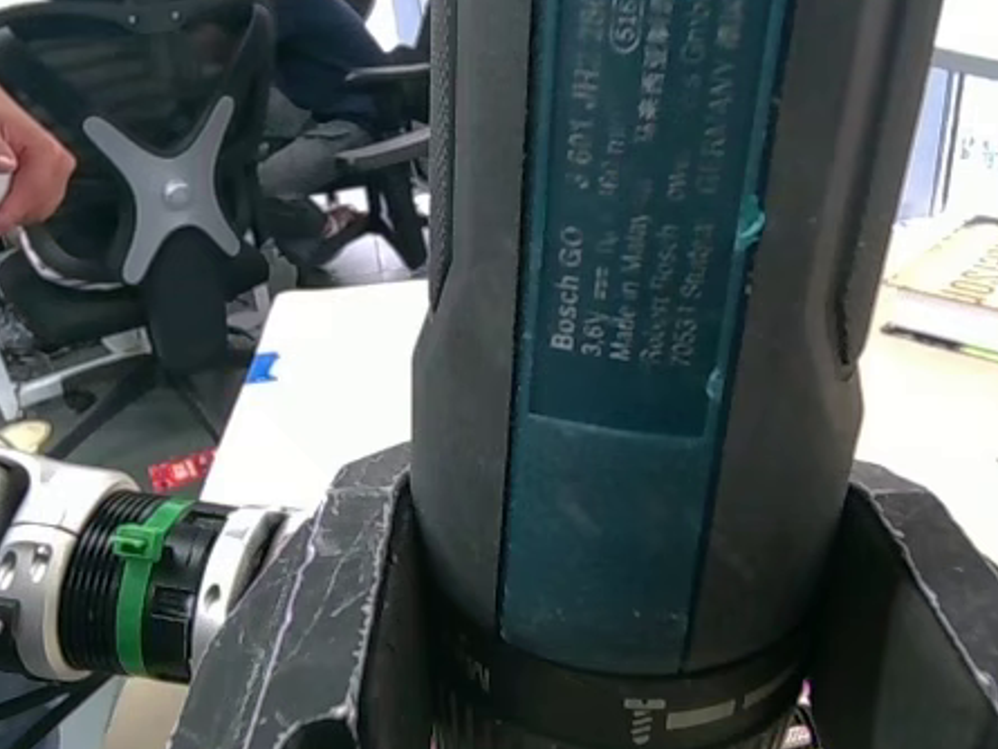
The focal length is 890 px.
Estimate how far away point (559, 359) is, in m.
0.062
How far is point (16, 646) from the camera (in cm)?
25.4
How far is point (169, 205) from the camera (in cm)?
145.4
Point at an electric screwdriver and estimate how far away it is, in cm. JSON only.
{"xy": [685, 25], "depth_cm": 5.5}
